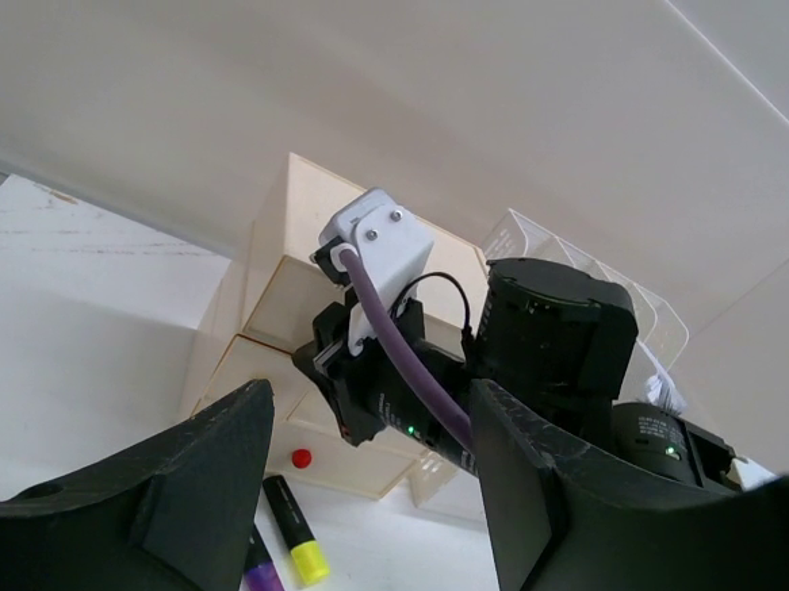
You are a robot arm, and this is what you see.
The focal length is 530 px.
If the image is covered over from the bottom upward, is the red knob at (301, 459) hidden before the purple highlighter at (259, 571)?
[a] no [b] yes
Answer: a
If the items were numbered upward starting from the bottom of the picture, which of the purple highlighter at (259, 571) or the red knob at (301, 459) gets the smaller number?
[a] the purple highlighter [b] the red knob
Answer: a
